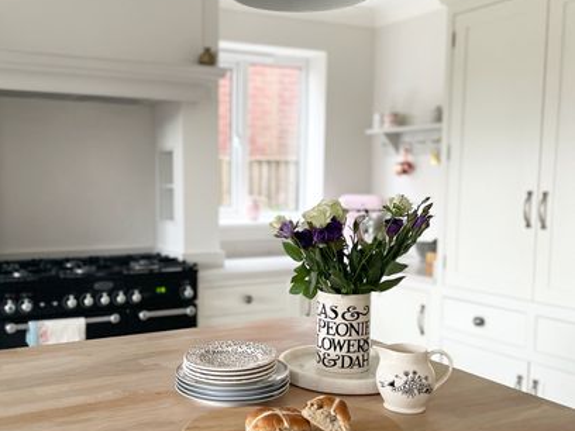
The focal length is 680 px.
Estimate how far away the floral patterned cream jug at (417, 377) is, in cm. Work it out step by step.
Opposite edges: (375, 373), (451, 373)
Physical span ≈ 14.8 cm
Span in pixels = 451 - 375 = 76 px
Distance from the camera = focal length × physical span / span in pixels = 680 × 14.8 / 76 = 132.4 cm
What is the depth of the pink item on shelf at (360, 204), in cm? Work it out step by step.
Opposite edges: (339, 203), (383, 203)
Physical span ≈ 26.7 cm
Span in pixels = 383 - 339 = 44 px
Distance from the camera = focal length × physical span / span in pixels = 680 × 26.7 / 44 = 412.6 cm
